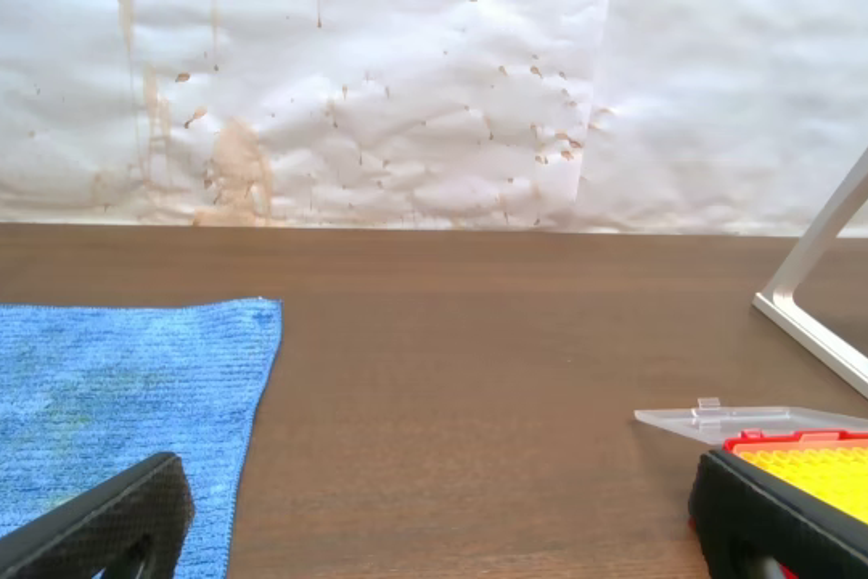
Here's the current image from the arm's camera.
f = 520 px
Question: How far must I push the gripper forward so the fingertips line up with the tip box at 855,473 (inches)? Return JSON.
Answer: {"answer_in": 5.5}

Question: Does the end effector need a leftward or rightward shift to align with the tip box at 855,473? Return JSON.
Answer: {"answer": "right"}

